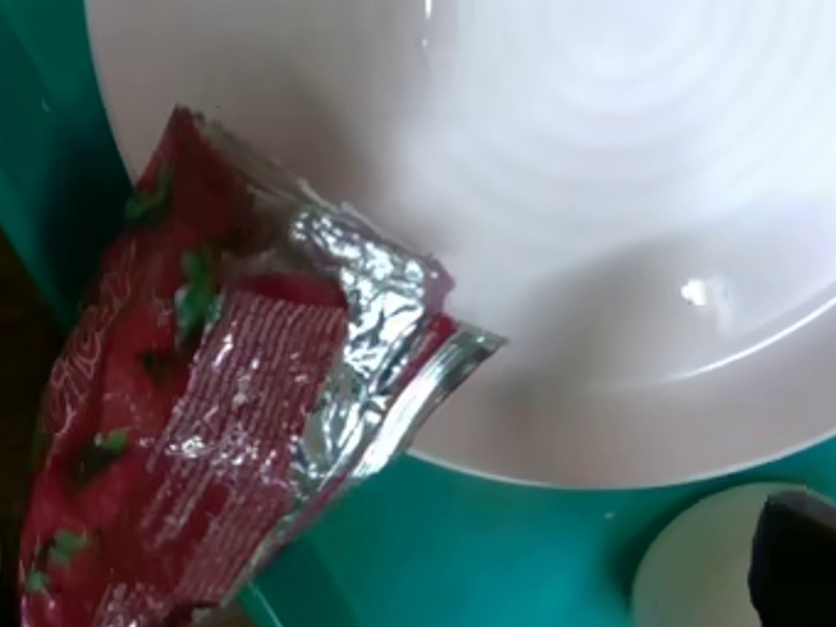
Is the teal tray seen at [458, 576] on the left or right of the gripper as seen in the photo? Easy: right.
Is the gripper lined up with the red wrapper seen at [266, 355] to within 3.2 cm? yes
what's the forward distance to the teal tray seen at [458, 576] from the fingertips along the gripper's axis Roughly 6.4 cm.
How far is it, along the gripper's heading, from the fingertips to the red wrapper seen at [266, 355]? 2.9 cm or so.
